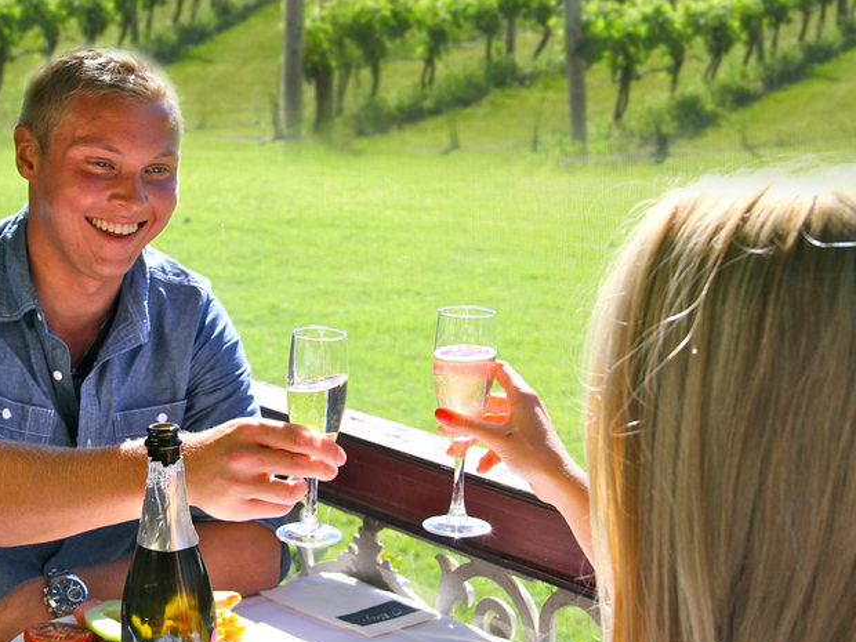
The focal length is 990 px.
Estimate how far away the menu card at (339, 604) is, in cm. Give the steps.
Endpoints: (262, 593), (438, 617)
Actual size: about 25.1 cm
Apparent size = sqrt((438 - 262)^2 + (617 - 593)^2) = 178 px
Depth = focal length * actual size / apparent size = 990 * 25.1 / 178 = 139.6 cm
